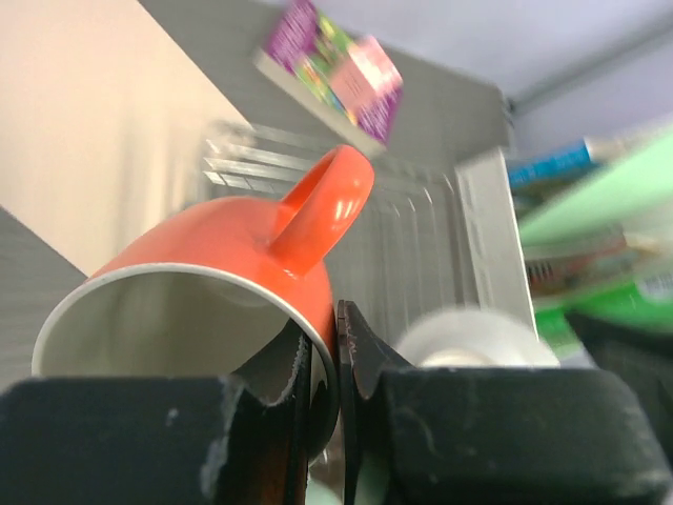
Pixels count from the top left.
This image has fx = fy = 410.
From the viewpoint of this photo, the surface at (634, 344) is 32.5 cm away.
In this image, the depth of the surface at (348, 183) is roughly 10.4 cm.
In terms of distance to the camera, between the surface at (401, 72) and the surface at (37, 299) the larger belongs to the surface at (401, 72).
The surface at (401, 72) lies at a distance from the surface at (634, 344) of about 52.4 cm.
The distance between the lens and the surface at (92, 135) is 39.2 cm.
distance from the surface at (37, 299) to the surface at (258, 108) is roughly 31.2 cm
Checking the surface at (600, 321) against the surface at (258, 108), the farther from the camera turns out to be the surface at (258, 108).
